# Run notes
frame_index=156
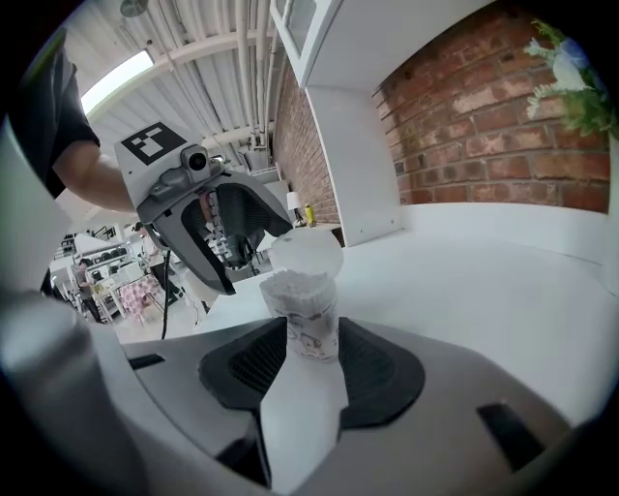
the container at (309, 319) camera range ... 99 millimeters
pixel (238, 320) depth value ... 206 millimeters
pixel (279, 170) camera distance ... 2813 millimeters
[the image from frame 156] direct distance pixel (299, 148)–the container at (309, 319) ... 1746 millimeters
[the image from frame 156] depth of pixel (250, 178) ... 156 millimeters
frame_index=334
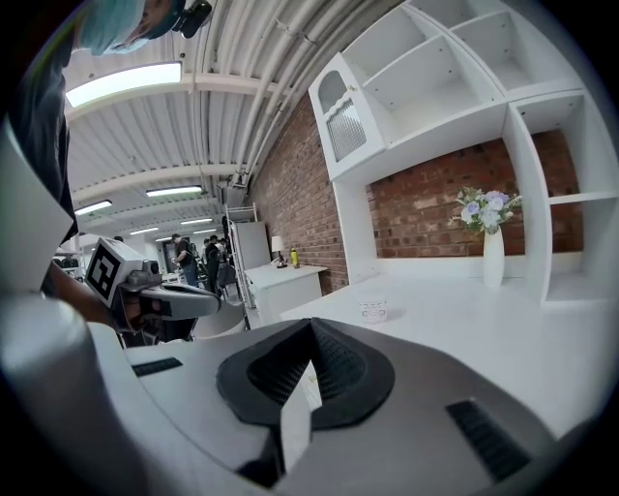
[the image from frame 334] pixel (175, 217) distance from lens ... 3417 millimeters
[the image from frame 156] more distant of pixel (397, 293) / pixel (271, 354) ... pixel (397, 293)
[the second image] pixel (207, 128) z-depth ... 1584 millimeters
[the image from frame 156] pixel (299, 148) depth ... 1429 millimeters
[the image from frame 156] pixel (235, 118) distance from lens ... 1987 millimeters
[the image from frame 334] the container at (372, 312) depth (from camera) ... 344 millimeters
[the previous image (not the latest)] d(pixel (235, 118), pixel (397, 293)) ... 3357 millimeters
